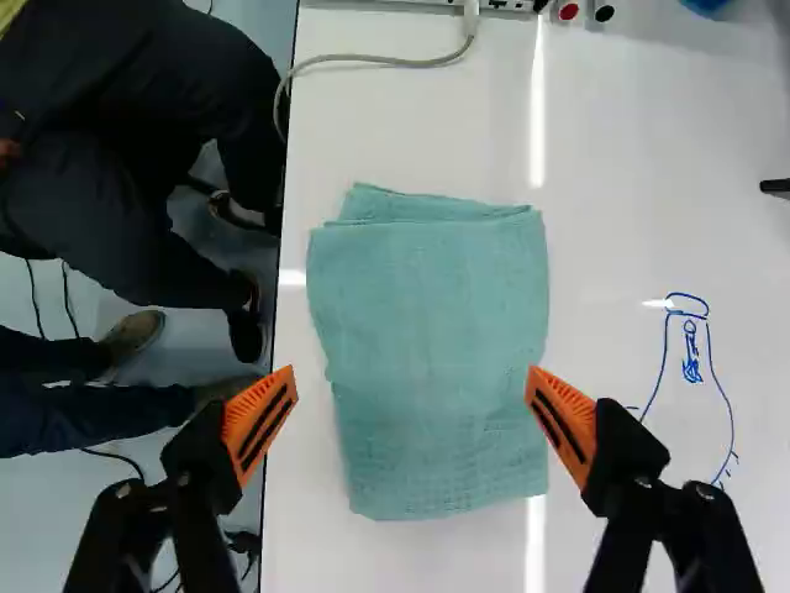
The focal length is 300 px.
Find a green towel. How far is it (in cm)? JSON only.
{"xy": [428, 284], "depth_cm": 22.8}
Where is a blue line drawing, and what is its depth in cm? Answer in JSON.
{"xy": [695, 320], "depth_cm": 25.6}
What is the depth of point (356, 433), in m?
0.219
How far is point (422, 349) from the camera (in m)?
0.223
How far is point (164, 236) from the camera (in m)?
0.492
